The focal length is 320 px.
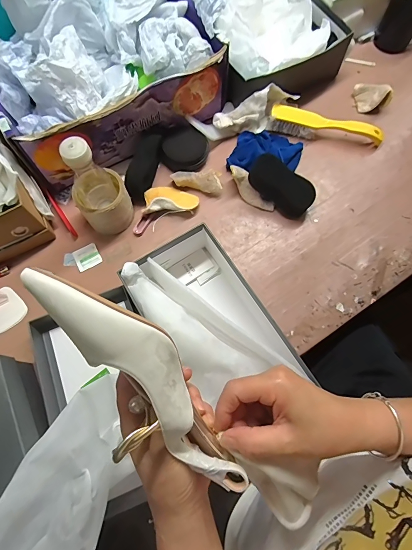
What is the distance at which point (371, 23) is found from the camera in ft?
2.36

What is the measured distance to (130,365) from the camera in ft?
0.74

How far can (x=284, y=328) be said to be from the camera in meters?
0.54

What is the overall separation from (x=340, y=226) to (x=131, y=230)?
38.9 centimetres

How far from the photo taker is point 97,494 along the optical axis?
15.14 inches

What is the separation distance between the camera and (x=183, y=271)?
571 millimetres

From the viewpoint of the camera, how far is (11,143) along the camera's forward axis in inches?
19.92

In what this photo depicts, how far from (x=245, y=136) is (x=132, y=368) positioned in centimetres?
56.2

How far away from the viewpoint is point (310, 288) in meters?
0.56

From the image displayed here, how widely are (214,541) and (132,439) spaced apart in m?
0.14

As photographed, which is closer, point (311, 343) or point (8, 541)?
point (8, 541)

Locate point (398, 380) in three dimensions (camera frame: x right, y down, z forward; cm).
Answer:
(30.2, 16.5, 51.1)

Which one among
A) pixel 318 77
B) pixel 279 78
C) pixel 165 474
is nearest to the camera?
pixel 165 474

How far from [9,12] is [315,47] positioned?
1.753ft

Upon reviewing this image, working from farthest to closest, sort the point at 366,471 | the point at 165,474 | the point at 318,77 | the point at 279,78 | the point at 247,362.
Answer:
the point at 318,77, the point at 279,78, the point at 247,362, the point at 366,471, the point at 165,474

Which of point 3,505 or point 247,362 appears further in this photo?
point 247,362

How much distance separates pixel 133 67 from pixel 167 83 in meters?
0.10

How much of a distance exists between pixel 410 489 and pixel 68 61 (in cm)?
69.3

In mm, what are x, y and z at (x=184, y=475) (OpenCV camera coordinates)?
(-17, 162, 263)

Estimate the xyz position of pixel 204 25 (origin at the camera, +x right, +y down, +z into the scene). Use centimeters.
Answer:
(-0.3, -42.5, 55.3)

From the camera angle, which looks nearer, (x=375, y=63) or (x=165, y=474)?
(x=165, y=474)

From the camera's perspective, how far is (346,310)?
0.55 meters

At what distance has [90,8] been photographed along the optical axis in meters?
0.57
